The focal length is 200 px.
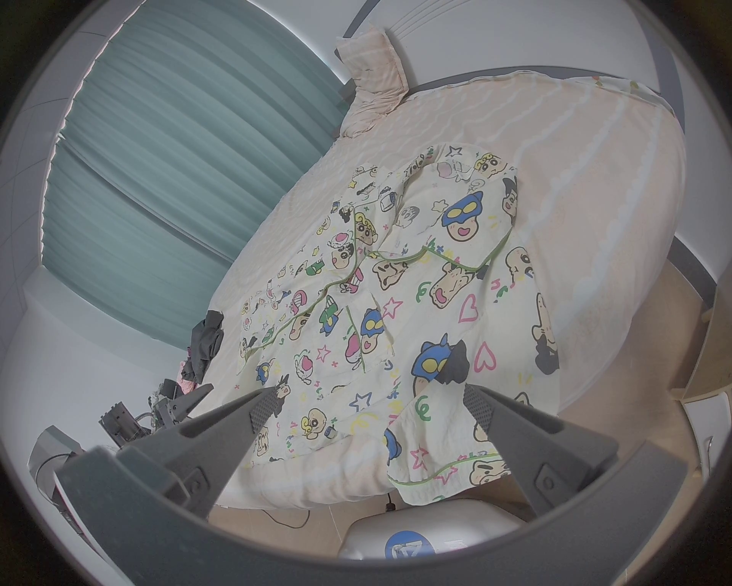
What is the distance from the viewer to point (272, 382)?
286 millimetres

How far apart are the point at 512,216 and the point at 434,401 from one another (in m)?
0.180

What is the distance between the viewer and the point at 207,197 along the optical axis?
3.860ft

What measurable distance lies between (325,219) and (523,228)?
0.379 metres

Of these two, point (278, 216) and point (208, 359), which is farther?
point (278, 216)

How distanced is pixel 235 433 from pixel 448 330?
0.491 feet

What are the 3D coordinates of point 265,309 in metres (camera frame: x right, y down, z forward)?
(-0.226, 0.037, 0.419)

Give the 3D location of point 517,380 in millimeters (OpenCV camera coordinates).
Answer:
(110, 63, 113)

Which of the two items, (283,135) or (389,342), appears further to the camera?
(283,135)

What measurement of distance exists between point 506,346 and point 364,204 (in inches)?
10.03

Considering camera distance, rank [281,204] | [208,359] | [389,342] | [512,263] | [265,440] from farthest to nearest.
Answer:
[281,204] > [208,359] > [265,440] > [389,342] > [512,263]

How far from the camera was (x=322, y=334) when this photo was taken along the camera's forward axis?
0.843ft

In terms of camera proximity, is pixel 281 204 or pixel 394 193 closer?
pixel 394 193

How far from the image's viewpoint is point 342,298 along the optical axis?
25.6 cm

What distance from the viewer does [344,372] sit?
0.203 m

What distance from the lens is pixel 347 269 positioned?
28.2cm

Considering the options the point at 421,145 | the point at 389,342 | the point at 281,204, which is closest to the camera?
the point at 389,342

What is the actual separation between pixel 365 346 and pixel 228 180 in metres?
1.688

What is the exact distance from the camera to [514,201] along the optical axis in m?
0.156

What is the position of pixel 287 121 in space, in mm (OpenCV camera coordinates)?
(-561, -1241, 1079)

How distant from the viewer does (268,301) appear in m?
0.425

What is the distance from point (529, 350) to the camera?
0.113 m

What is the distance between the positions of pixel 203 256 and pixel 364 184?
5.891 feet
